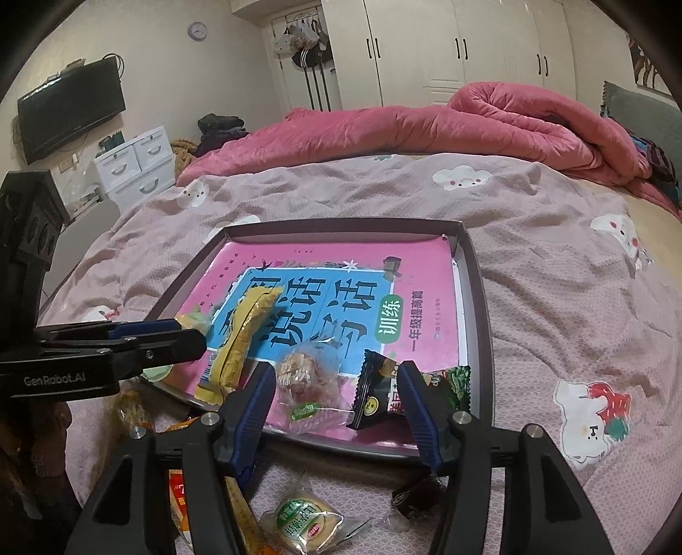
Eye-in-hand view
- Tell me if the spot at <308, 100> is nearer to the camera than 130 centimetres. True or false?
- False.
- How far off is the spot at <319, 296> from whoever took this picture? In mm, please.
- 240 millimetres.
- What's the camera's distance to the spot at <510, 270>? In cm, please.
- 19.9 centimetres.
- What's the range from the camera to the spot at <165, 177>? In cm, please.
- 122.6 centimetres.
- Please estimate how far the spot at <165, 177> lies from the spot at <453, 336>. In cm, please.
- 173.6 centimetres.
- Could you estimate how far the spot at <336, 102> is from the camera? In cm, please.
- 249.0 centimetres.
